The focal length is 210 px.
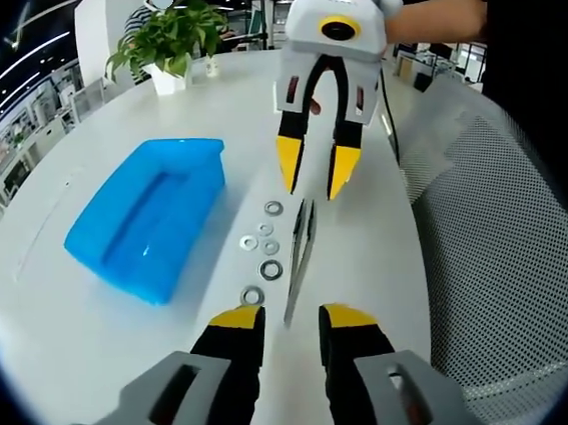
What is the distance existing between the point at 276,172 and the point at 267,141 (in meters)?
0.077

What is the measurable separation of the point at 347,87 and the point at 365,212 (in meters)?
0.125

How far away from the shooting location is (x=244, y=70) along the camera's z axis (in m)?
0.701

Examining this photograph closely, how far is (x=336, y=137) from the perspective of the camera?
0.526ft

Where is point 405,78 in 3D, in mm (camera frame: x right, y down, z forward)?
(2817, -3156, 3619)

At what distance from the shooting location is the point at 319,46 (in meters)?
0.125

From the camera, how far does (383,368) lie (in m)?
0.048

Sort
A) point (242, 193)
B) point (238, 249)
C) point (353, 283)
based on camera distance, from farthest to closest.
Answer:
point (242, 193), point (238, 249), point (353, 283)

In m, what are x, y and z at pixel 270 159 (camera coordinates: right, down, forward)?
(-0.017, -0.069, 0.269)

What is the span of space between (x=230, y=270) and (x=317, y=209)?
103 mm

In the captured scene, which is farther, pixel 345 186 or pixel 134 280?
pixel 345 186

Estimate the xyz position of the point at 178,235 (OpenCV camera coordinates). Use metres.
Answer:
(-0.085, 0.019, 0.156)

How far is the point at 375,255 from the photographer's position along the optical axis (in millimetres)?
175

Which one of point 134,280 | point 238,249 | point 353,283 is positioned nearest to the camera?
point 134,280

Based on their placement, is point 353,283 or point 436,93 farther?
point 436,93

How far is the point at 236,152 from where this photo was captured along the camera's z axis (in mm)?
282

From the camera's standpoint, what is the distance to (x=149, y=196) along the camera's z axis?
223 mm

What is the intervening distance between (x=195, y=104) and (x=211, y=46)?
0.258 metres

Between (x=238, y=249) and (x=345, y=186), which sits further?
(x=345, y=186)

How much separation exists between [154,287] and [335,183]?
162 millimetres

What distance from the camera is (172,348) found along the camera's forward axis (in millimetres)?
120

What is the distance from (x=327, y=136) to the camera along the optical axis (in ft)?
1.027

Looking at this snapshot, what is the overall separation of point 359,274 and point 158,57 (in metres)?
0.667
